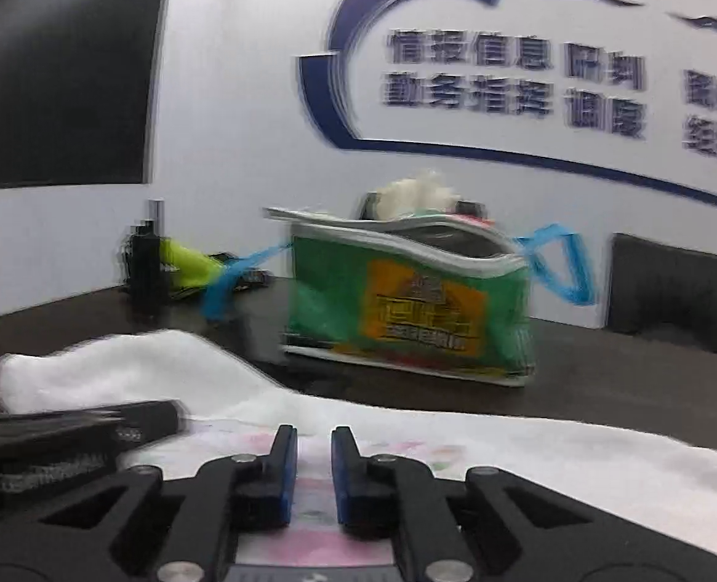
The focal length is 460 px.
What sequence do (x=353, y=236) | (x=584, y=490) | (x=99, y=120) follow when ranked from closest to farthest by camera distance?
1. (x=584, y=490)
2. (x=353, y=236)
3. (x=99, y=120)

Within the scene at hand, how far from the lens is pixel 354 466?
0.336ft

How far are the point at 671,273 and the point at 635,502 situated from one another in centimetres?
126.6

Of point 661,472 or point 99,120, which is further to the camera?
point 99,120

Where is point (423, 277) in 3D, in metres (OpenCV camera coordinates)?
(0.063, -0.013, 0.439)

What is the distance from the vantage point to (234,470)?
0.089 metres

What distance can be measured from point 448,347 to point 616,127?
2.138 meters

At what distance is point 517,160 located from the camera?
2.150 m

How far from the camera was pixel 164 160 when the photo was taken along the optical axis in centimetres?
224.8

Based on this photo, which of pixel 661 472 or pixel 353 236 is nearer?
pixel 661 472

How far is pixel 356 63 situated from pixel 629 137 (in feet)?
4.957

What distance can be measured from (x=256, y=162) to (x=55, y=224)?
1.246 meters

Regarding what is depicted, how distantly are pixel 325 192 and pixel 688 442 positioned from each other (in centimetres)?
230.6

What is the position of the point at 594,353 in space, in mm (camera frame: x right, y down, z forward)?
(343, 83, 591)

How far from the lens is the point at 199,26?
7.504 feet

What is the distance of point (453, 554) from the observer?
2.33 inches

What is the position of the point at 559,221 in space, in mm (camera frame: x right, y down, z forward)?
(1013, -363, 2127)

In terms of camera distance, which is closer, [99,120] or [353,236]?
[353,236]

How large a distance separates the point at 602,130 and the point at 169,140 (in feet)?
7.485

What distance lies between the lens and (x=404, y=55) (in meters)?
2.239

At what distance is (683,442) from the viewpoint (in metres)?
0.308

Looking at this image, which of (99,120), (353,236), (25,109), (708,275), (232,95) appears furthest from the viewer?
(232,95)

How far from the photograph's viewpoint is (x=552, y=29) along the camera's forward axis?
1.960m
